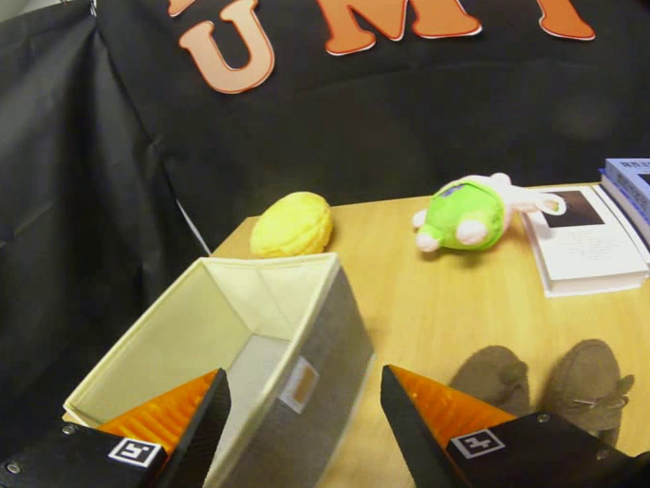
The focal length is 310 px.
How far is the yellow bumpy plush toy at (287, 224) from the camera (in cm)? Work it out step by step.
True size ~ 13.8 cm
Edges: (255, 226), (331, 222)
Size in the image = sqrt((331 - 255)**2 + (226 - 222)**2) = 76 px
Depth = focal length * true size / size in the image = 310 * 13.8 / 76 = 56.3 cm
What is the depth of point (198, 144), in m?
0.87
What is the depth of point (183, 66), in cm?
71.6
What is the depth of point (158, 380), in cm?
28.0
